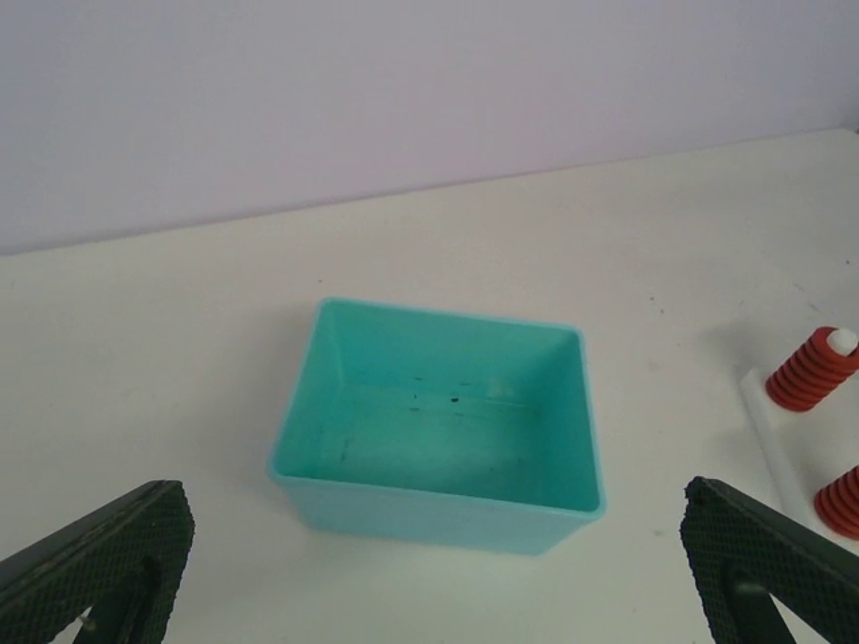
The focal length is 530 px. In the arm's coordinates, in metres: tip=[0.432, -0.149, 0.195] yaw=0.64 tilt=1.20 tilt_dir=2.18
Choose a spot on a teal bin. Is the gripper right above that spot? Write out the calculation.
Teal bin: pixel (443, 430)
Spot straight below the gripper: below the picture
Gap right in the picture: about 0.022 m
Gap up in the picture: about 0.132 m
Picture right, in the arm's axes = (cos(yaw), sin(yaw)) = (cos(0.64), sin(0.64)) = (0.802, 0.597)
Picture up, in the arm's axes = (-sin(yaw), cos(yaw)) = (-0.597, 0.802)
Move = gap right * picture right + gap up * picture up = 0.022 * (0.802, 0.597) + 0.132 * (-0.597, 0.802) = (-0.061, 0.119) m
New position = tip + move = (0.432, -0.149) + (-0.061, 0.119) = (0.371, -0.030) m
Length of the move = sqrt((-0.061)^2 + 0.119^2) = 0.134 m
Lined up (within 0.02 m)? 0.134 >= 0.02, so no
